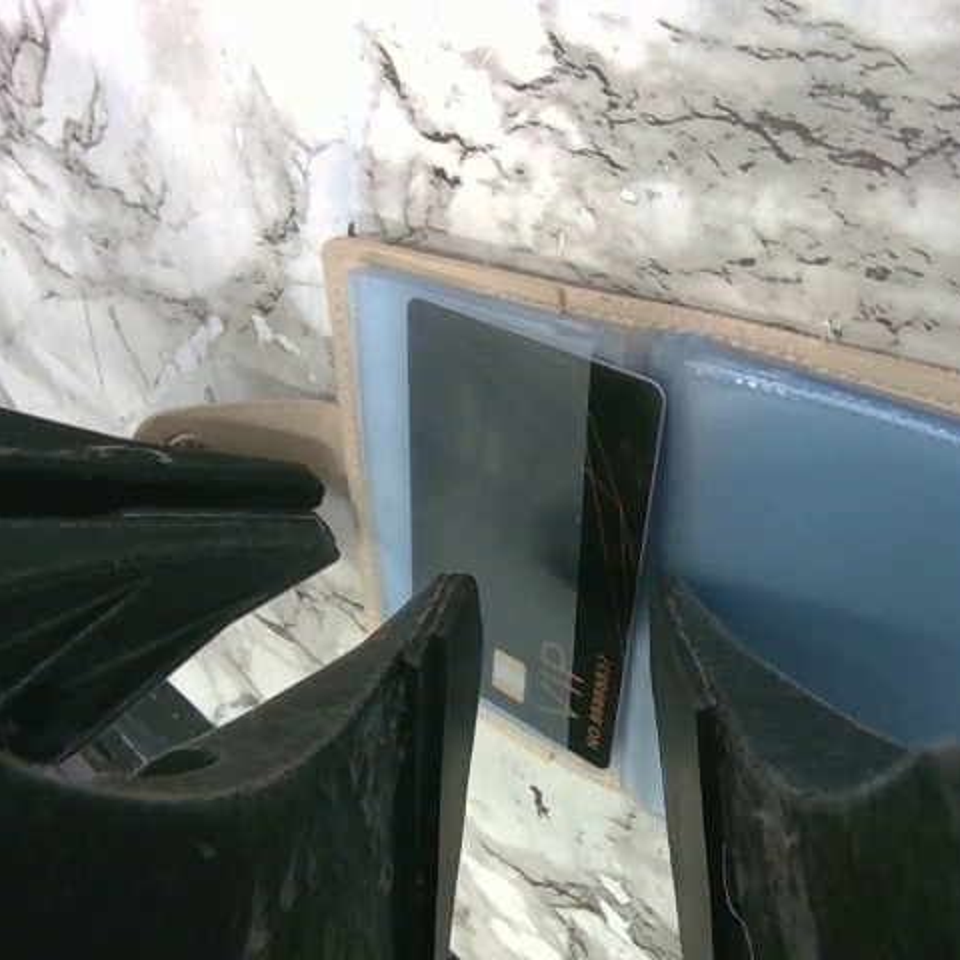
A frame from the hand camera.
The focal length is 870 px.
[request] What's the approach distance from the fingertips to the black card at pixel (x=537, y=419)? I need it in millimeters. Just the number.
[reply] 27
